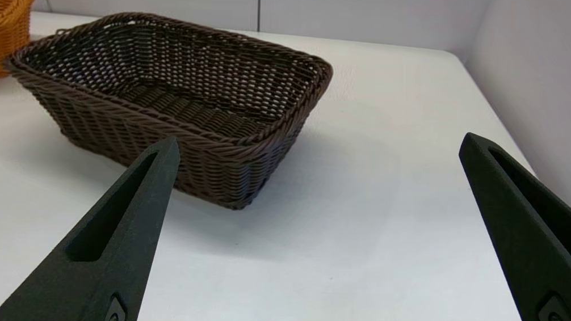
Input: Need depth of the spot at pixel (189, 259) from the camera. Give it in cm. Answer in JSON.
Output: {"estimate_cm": 30.2}
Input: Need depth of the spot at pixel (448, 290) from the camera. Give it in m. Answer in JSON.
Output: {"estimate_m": 0.294}
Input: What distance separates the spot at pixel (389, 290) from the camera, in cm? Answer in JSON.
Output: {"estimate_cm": 29.0}
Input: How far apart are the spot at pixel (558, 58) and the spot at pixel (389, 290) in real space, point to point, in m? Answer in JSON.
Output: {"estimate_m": 0.378}
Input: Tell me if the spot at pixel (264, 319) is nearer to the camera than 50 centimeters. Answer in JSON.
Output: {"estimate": true}
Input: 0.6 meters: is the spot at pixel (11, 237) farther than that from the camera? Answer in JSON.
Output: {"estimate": false}
